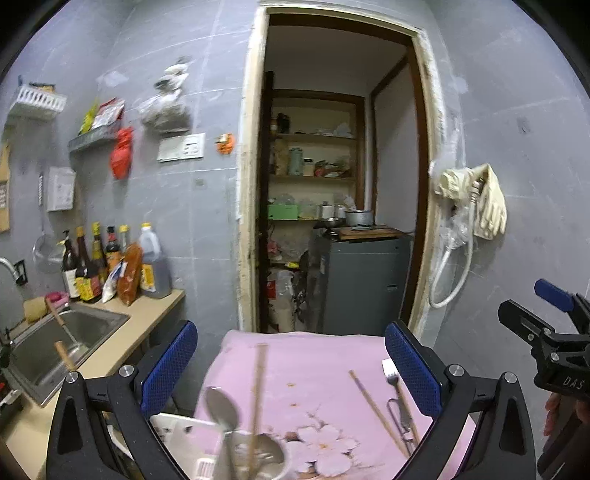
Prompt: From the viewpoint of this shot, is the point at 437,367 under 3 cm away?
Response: No

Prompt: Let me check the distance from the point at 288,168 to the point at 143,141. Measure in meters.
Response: 1.426 m

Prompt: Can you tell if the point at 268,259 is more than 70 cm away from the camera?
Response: Yes

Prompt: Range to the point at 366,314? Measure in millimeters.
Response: 1221 mm

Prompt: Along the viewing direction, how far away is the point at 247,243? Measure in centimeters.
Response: 75.4 cm

